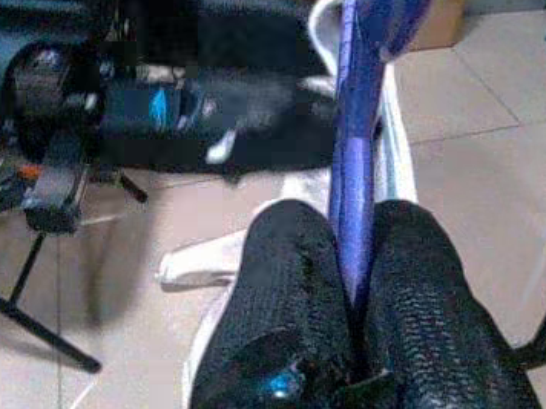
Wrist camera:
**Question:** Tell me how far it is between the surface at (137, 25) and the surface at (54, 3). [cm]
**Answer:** 3.3 centimetres

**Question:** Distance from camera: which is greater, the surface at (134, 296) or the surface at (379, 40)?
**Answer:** The surface at (134, 296)

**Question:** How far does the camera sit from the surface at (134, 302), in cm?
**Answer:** 109.7 centimetres

